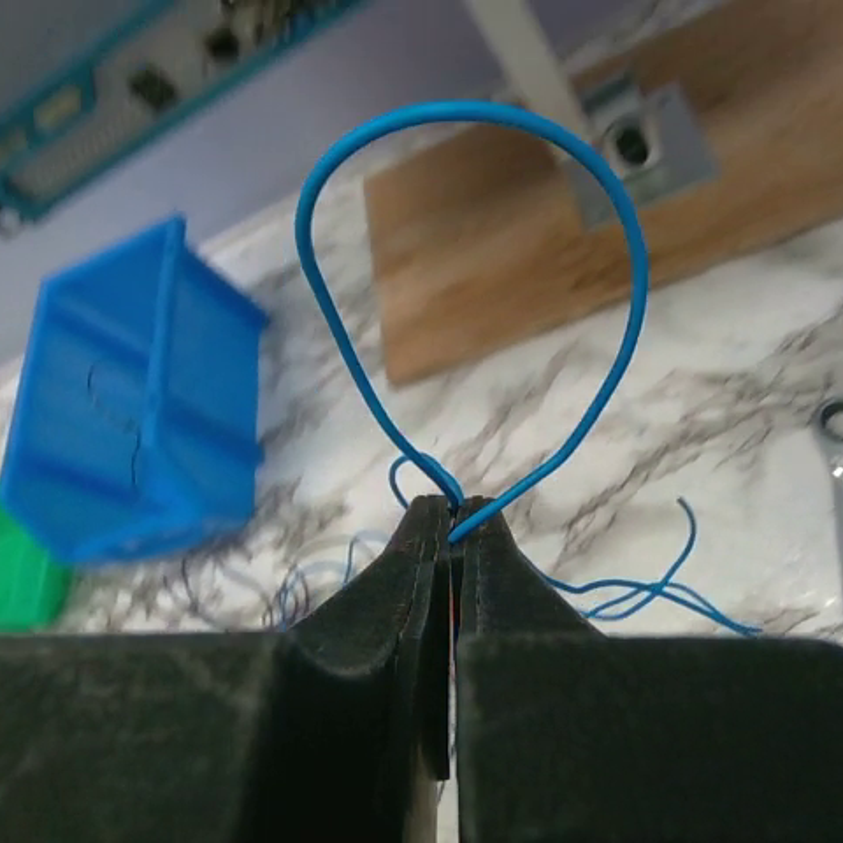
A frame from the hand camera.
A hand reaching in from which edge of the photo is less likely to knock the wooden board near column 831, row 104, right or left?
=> Left
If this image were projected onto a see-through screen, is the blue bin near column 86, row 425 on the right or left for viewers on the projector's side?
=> Left
